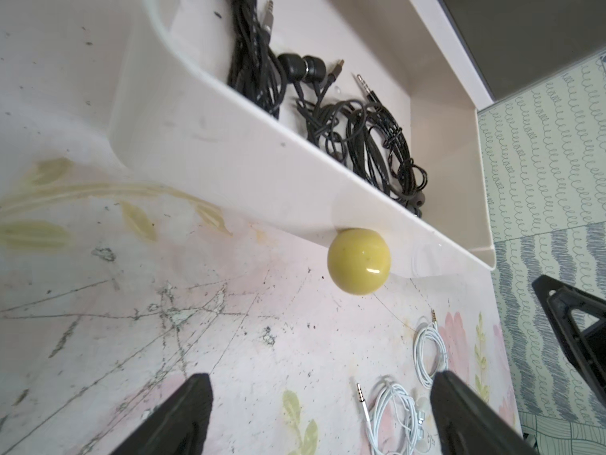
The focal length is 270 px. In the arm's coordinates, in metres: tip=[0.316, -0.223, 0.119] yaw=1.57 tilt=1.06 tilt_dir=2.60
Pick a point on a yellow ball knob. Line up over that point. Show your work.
Yellow ball knob: pixel (359, 260)
Where the gripper would land: (208, 372)
Gap right in the picture ≈ 0.013 m
Gap up in the picture ≈ 0.044 m
Picture right, in the arm's axes = (cos(yaw), sin(yaw)) = (cos(1.57), sin(1.57)) = (0.001, 1.000)
Picture up, in the arm's axes = (-sin(yaw), cos(yaw)) = (-1.000, 0.001)
Move = gap right × picture right + gap up × picture up = 0.013 × (0.001, 1.000) + 0.044 × (-1.000, 0.001) = (-0.044, 0.013) m
Goal = tip + move = (0.316, -0.223) + (-0.044, 0.013) = (0.272, -0.210) m
Length of the move = √((-0.044)² + 0.013²) = 0.046 m
Lined up already (within 0.02 m)? 0.046 ≥ 0.02, so no
